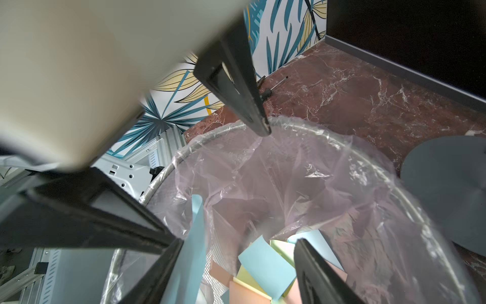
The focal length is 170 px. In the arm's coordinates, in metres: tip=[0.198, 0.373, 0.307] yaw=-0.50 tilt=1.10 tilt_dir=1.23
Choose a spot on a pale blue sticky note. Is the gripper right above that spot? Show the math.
Pale blue sticky note: at (269, 268)
Where the gripper would land: (280, 266)
Offset right in the image ≈ -0.016 m
Offset up in the image ≈ -0.003 m
Image right, in the arm's axes = (cos(yaw), sin(yaw)) = (cos(-0.50), sin(-0.50)) = (0.878, -0.479)
Image up, in the arm's axes = (-sin(yaw), cos(yaw)) = (0.479, 0.878)
Move = offset right × image right + offset up × image up = -0.016 × (0.878, -0.479) + (-0.003) × (0.479, 0.878) = (-0.015, 0.005) m
Target = tip + move = (0.198, 0.373) + (-0.015, 0.005) = (0.183, 0.378) m
Distance to move = √((-0.015)² + 0.005²) = 0.016 m
Lined up (within 0.02 m)? 0.016 < 0.02, so yes
